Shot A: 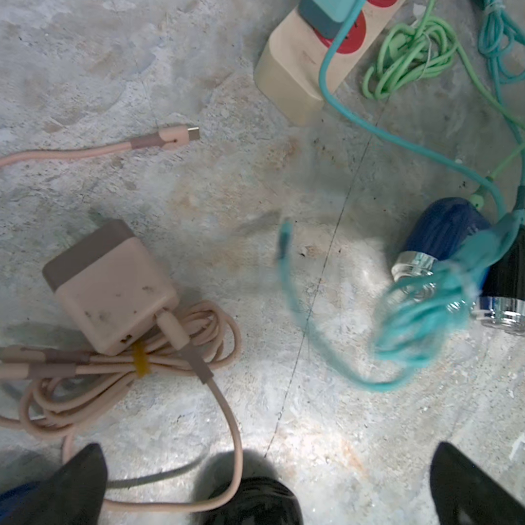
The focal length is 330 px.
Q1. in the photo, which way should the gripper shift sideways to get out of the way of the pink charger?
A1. Right.

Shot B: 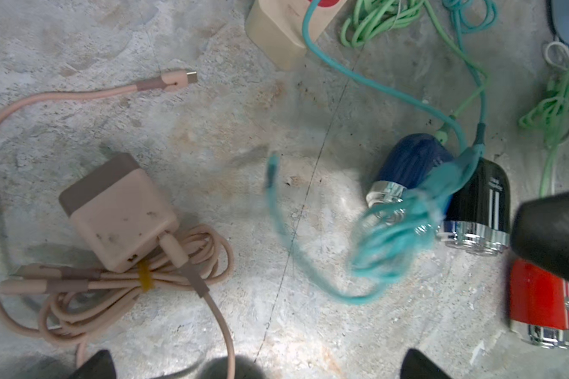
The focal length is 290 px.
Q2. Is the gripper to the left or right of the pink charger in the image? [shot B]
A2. Right.

